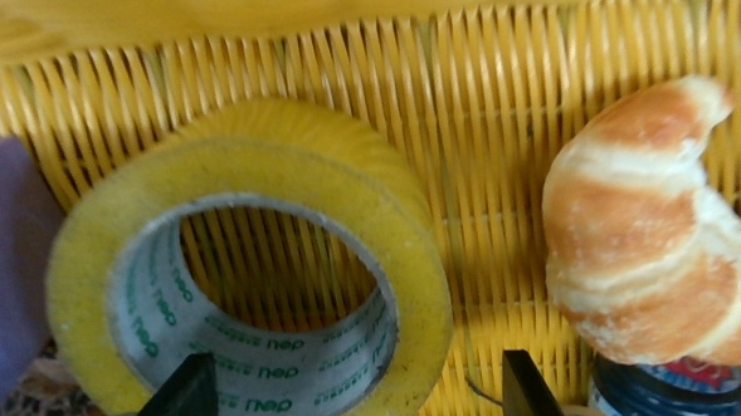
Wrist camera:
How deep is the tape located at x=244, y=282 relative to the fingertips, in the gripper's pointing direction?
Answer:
Still 2.6 cm.
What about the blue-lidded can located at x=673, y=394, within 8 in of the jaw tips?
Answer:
Yes.
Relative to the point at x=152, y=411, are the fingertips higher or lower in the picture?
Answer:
In the picture, the fingertips appear higher than the point at x=152, y=411.
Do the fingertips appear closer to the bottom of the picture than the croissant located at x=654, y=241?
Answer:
Yes.
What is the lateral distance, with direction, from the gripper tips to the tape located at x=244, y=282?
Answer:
4.6 cm to the left, approximately.
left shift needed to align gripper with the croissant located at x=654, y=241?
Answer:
No.
